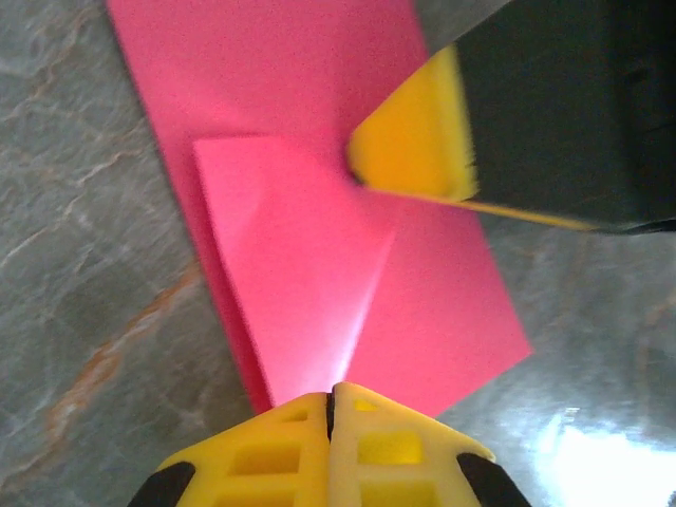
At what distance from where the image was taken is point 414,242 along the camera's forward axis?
135mm

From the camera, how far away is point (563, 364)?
16.6 centimetres

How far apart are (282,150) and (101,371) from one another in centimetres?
7.1

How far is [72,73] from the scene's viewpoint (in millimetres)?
94

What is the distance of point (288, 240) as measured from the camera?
11.5 centimetres

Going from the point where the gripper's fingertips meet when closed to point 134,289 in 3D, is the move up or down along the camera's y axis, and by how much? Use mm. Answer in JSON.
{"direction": "up", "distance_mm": 26}

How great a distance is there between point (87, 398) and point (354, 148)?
9.1 cm

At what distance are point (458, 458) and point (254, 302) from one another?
65mm

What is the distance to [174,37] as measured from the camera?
0.104 m

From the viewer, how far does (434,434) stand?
0.069m

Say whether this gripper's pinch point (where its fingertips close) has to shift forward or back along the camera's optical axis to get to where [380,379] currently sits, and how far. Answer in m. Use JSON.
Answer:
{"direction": "forward", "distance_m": 0.033}

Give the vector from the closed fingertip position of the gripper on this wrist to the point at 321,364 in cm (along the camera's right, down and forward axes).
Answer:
(-0.4, -0.4, 2.4)

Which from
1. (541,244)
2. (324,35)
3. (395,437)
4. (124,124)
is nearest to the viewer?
(395,437)

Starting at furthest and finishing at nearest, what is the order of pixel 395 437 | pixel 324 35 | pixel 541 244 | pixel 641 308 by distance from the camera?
pixel 641 308
pixel 541 244
pixel 324 35
pixel 395 437

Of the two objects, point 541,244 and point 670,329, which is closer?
point 541,244

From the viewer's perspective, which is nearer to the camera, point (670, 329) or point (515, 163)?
point (515, 163)

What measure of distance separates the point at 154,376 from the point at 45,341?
24mm

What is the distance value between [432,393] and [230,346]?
0.069 metres

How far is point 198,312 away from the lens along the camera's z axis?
0.103 metres

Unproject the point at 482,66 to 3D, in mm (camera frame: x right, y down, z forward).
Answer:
(33, -41, 90)

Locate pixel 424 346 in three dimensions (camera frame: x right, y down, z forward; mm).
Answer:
(30, 30, 135)

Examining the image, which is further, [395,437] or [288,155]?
[288,155]

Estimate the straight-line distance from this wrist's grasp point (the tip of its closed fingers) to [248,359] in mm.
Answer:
28

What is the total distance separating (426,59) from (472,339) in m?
0.098

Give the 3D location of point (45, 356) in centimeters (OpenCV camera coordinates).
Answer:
(-6.2, 2.2, 8.8)

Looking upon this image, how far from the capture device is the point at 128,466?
9.4 centimetres

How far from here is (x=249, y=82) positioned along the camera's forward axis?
0.113m
